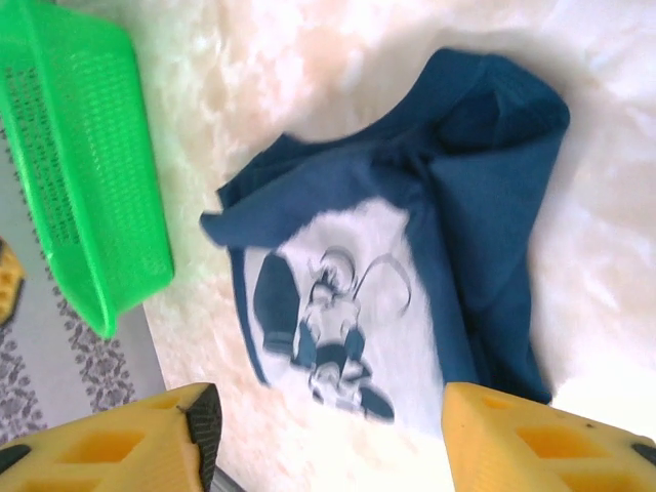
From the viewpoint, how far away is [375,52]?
0.725 feet

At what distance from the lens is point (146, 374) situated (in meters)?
0.71

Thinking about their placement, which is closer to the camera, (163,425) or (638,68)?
(163,425)

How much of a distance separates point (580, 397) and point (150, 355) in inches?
27.20

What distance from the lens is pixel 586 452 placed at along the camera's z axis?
0.210 ft

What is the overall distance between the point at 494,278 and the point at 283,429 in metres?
0.32

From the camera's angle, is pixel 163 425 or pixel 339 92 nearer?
pixel 163 425

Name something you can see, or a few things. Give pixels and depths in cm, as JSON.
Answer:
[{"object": "basket", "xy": [71, 154], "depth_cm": 36.9}, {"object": "navy t-shirt", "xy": [410, 267], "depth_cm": 19.3}]

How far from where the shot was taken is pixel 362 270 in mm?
217

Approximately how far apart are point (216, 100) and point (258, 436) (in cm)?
37.1

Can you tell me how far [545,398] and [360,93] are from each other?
0.635 ft

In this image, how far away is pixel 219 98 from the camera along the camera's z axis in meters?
0.34

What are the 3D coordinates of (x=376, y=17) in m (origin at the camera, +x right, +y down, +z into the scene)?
(0.026, -0.124, 0.214)

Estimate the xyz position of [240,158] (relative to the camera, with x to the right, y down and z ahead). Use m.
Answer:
(-0.074, -0.078, 0.341)

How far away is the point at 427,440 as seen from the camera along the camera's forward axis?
278mm

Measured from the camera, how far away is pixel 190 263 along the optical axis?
18.64 inches

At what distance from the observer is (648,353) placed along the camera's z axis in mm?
169
